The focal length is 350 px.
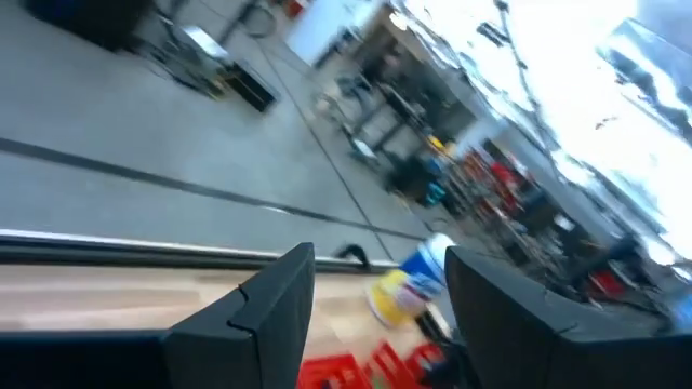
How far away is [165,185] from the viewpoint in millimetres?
1715

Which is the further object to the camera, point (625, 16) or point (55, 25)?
point (625, 16)

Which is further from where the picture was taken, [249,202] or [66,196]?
[249,202]

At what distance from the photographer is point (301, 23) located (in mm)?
4232

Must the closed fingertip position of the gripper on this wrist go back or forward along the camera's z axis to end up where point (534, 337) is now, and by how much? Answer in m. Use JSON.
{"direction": "back", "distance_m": 0.046}

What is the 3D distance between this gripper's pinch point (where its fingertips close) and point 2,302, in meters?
0.357

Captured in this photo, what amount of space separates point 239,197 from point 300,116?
1631 millimetres

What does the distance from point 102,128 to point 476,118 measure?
3.240m

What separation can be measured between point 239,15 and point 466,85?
2415 mm

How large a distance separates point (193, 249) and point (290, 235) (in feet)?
5.535

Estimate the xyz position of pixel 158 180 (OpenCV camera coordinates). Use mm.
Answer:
(-932, -83, 1702)

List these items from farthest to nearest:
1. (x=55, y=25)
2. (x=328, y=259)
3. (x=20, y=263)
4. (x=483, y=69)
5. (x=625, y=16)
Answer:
(x=483, y=69)
(x=625, y=16)
(x=55, y=25)
(x=328, y=259)
(x=20, y=263)

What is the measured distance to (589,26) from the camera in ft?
10.202

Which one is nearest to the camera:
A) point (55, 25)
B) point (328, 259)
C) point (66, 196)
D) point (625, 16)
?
point (328, 259)

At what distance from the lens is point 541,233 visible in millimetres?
3431

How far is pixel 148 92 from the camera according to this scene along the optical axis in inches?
82.58

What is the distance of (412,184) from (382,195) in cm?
52.1

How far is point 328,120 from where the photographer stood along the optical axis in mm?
3899

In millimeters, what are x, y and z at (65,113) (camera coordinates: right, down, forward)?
(-1295, -384, 1580)

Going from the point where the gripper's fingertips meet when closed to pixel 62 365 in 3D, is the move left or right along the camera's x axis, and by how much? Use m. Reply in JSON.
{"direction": "left", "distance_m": 0.040}

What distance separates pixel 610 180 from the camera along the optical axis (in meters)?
3.172

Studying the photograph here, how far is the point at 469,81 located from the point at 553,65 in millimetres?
763

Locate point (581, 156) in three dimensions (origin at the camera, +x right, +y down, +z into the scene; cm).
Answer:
(219.0, -39.5, 327.4)

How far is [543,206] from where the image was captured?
3.411 metres

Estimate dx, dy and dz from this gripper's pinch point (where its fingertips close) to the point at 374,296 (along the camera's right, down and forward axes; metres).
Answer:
(0.036, 0.160, 0.526)

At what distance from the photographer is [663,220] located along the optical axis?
3.005m

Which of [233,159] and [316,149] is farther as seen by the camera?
[316,149]
